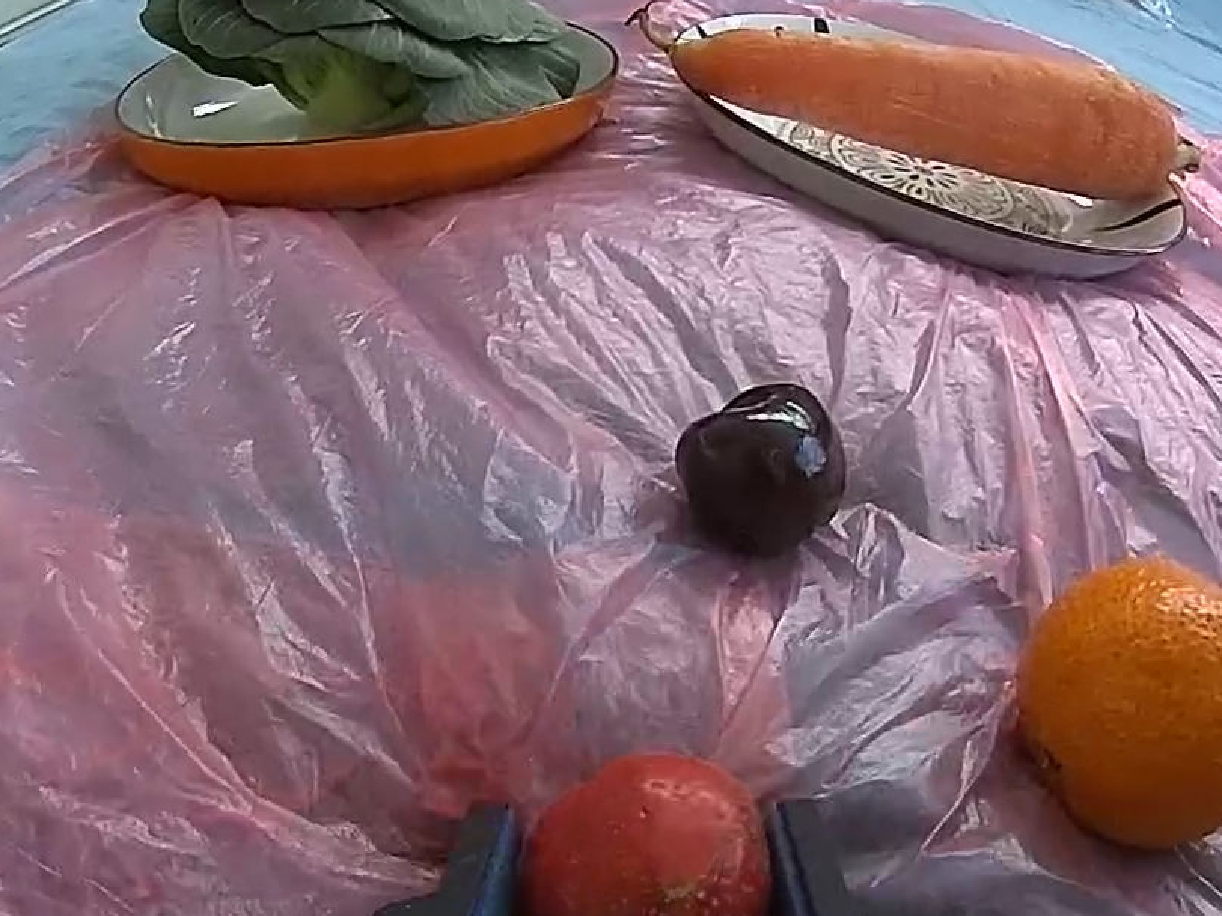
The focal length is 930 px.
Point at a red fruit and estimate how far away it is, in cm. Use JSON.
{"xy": [648, 868], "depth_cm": 9.6}
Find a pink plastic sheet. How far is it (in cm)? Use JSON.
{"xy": [172, 549], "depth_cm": 13.1}
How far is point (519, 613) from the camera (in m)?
0.13
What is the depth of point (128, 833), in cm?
10.0
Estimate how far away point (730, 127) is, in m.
0.25
